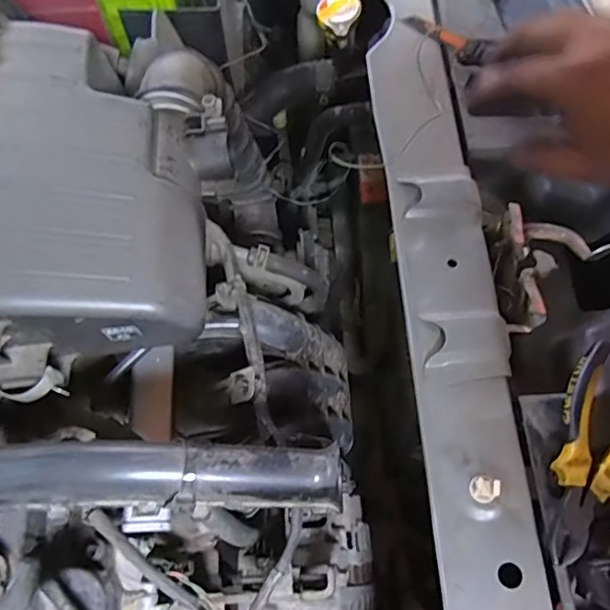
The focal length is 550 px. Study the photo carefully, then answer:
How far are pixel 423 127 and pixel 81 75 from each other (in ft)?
0.914

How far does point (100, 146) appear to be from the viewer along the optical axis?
0.384 meters

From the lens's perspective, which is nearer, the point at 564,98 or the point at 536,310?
the point at 564,98

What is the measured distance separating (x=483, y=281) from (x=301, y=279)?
0.164 meters

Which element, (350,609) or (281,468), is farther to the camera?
(350,609)

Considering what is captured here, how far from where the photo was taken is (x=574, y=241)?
18.04 inches

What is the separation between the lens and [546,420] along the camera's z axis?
383mm

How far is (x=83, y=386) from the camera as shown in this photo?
0.435 meters

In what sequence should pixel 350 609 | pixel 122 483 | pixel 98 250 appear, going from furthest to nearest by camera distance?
1. pixel 350 609
2. pixel 98 250
3. pixel 122 483

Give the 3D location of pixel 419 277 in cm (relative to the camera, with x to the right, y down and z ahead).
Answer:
(9.1, -2.0, 43.4)

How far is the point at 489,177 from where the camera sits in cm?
51.5

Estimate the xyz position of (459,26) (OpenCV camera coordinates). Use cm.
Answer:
(15.4, -27.1, 56.0)

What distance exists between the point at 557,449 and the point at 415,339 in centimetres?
12.6

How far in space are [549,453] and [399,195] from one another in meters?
0.234

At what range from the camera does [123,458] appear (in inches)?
12.51

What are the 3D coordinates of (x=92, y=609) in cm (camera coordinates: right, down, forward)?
(-13.8, 20.0, 34.7)

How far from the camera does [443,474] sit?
367 mm

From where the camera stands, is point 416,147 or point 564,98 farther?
point 416,147

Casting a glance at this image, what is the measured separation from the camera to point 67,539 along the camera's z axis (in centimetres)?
40.1

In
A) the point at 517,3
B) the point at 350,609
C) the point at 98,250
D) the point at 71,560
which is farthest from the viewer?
the point at 517,3

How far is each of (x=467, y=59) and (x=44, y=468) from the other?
1.611 ft

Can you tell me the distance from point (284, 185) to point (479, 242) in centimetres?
43.7

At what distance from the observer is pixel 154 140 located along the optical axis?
15.85 inches
